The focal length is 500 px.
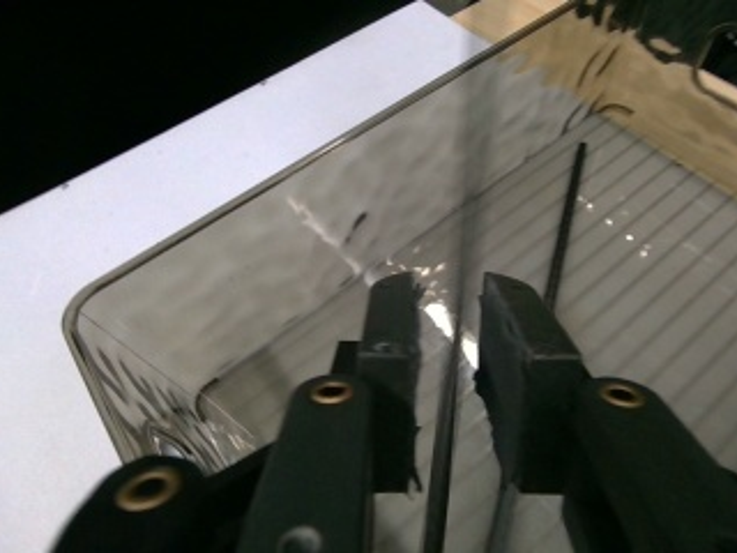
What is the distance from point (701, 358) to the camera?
182 mm

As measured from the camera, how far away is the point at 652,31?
0.712 feet

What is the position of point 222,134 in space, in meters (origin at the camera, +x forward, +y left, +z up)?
(0.288, 0.082, 0.080)

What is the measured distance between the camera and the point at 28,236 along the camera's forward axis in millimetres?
265

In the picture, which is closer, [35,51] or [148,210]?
[148,210]

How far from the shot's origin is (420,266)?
0.722 ft

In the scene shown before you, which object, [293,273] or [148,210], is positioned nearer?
[293,273]

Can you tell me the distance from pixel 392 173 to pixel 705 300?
13.6 cm

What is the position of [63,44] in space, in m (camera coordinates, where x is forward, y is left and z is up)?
(0.296, 0.174, 0.133)

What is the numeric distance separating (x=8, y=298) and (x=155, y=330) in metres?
0.13

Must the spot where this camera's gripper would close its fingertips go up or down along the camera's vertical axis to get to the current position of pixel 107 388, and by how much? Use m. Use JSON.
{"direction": "down", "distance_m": 0.022}

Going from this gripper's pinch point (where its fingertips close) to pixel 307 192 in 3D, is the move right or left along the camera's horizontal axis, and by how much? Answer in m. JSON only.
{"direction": "left", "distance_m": 0.036}

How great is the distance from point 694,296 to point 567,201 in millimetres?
66

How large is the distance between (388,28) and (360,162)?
18.3cm

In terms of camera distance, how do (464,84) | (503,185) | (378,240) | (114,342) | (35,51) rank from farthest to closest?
(35,51) → (503,185) → (378,240) → (464,84) → (114,342)

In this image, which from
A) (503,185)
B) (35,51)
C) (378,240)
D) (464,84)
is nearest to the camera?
(464,84)

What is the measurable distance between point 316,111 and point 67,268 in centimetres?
15.2

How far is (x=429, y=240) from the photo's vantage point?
227mm

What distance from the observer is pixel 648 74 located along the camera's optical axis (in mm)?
232

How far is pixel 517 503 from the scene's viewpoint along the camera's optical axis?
6.50 inches

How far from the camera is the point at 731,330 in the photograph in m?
0.18

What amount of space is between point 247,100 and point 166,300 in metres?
0.18

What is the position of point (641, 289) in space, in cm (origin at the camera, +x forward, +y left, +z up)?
(20.0, -11.3, -0.5)

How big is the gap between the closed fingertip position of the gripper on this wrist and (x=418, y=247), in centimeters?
11.6

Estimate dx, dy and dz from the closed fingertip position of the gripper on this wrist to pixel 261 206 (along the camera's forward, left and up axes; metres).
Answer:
(0.051, 0.050, 0.029)

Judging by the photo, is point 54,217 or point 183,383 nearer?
point 183,383

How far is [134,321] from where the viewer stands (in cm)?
15.9
